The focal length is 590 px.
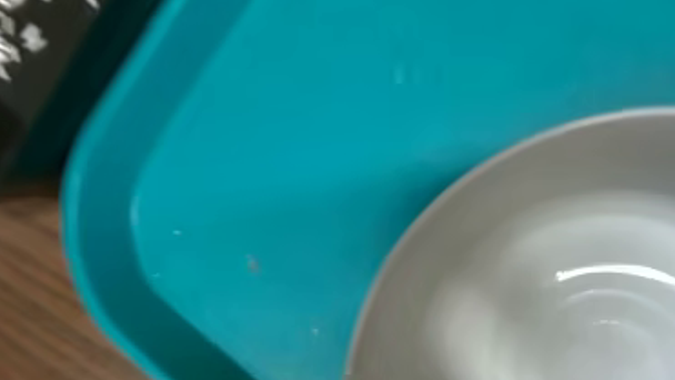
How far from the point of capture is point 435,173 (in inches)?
6.52

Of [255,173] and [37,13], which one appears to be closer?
[255,173]

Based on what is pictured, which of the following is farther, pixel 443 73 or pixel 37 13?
pixel 37 13

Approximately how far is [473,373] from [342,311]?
0.134ft

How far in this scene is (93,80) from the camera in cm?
16.3

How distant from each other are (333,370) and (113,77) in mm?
106

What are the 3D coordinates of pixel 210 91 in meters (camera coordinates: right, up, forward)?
(-0.039, 0.030, 0.182)

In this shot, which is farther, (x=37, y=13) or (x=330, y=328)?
(x=37, y=13)

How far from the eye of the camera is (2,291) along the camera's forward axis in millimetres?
198

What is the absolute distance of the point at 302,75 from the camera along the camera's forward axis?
0.176 metres

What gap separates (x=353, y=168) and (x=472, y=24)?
5.1 centimetres

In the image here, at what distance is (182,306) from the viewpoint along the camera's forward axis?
17.9 cm

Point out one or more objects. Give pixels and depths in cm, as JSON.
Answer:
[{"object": "white bowl", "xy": [623, 328], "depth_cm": 14.2}]

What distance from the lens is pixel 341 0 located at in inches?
6.91

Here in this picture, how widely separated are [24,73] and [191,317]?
0.334 ft

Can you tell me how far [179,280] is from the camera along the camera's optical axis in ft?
0.590

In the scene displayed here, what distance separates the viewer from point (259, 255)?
175 mm

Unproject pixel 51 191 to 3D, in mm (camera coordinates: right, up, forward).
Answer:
(-90, -1, 183)
